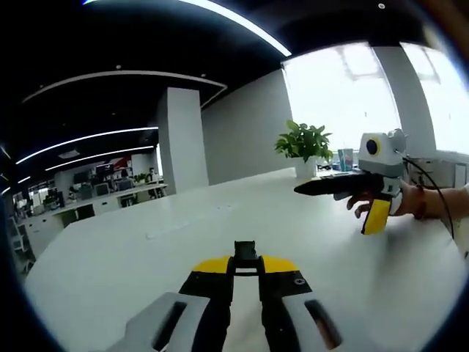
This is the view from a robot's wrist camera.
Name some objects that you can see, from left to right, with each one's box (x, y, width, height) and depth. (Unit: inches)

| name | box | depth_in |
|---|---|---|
| black office chair | [117, 179, 20, 29] | 119.9 |
| green potted plant | [134, 173, 13, 10] | 160.5 |
| green potted plant | [275, 120, 58, 59] | 32.4 |

